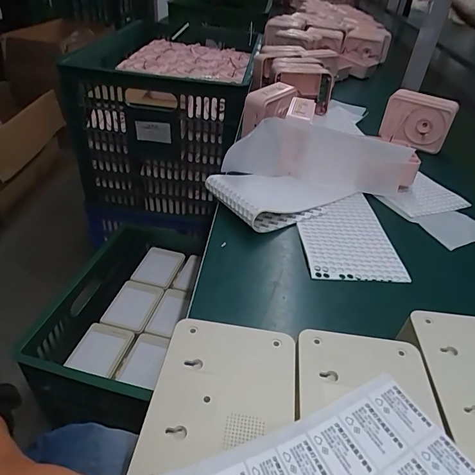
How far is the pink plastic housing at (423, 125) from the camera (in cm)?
80.5
